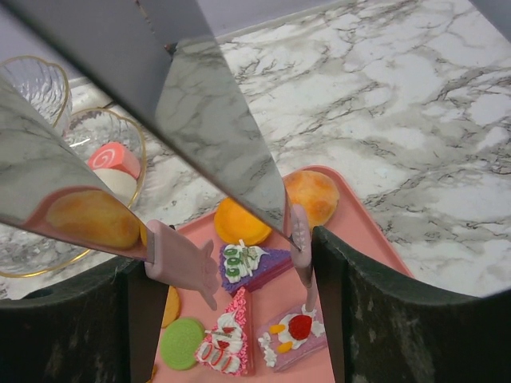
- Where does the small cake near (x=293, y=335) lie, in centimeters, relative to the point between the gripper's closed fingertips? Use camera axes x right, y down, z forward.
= (3.2, 8.7, 8.4)
